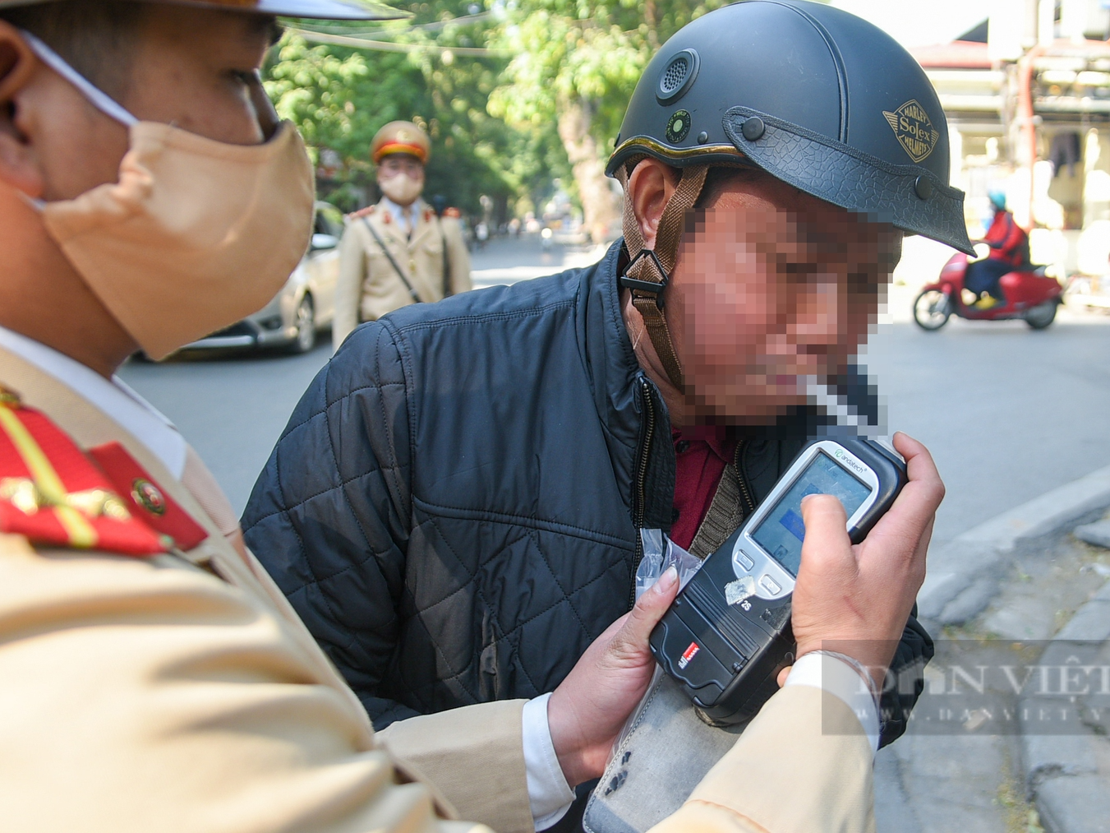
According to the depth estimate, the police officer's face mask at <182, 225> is 59.4 centimetres from the camera.
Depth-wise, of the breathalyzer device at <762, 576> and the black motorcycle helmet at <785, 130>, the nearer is the breathalyzer device.
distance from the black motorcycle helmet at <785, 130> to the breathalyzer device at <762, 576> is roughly 32.0 centimetres
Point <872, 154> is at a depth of 94.6 centimetres.
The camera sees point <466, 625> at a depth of 90.0 centimetres.
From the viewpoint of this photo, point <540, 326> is 99.2 centimetres away.
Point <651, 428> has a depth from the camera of 93.2 centimetres.
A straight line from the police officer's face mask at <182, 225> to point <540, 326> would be 42.4 centimetres long.
